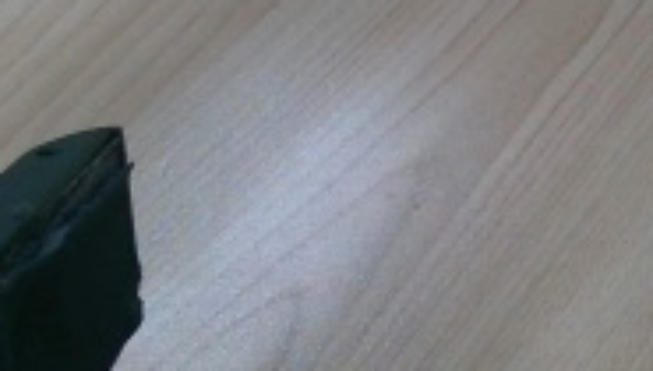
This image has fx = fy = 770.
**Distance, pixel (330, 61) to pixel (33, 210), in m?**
0.111 m

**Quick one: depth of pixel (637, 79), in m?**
0.181 m

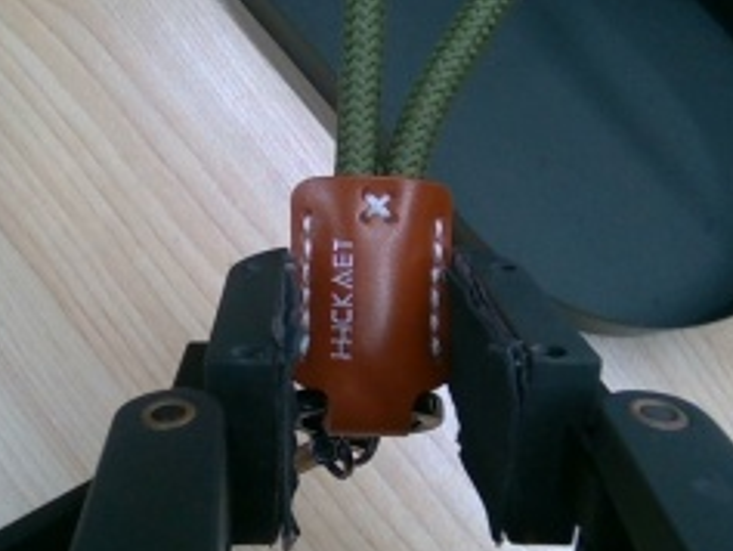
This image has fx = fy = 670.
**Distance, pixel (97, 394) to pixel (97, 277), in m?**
0.043 m

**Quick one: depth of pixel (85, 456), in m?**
0.229 m

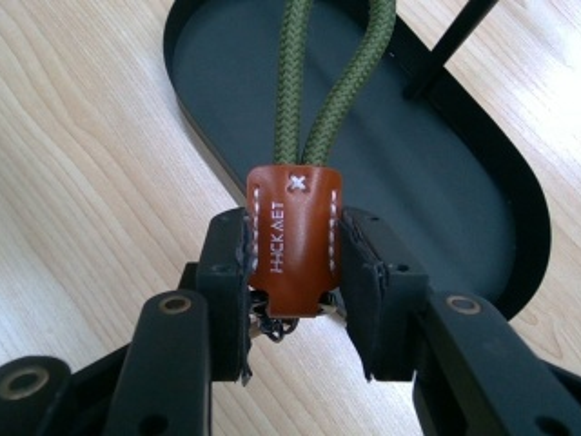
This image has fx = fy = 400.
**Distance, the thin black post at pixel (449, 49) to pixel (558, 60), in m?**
0.136 m

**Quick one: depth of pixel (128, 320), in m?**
0.240 m

